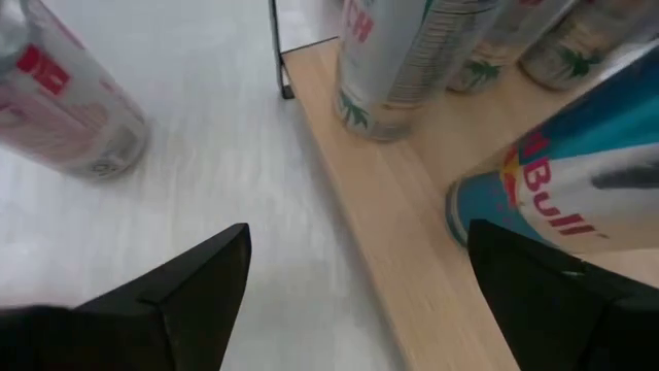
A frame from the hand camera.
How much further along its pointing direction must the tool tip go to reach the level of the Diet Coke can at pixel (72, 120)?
about 2.6 in
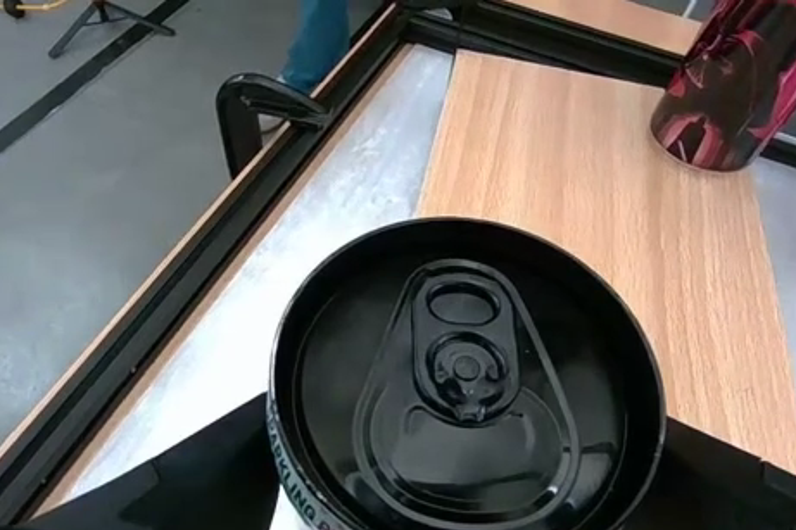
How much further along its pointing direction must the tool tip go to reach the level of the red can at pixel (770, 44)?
about 7.9 in
